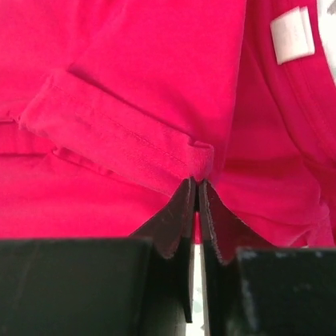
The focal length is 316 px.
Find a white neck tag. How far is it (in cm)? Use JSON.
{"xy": [292, 34], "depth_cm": 18.7}
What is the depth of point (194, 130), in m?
0.191
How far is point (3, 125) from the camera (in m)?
0.276
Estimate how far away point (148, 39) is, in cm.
20.4
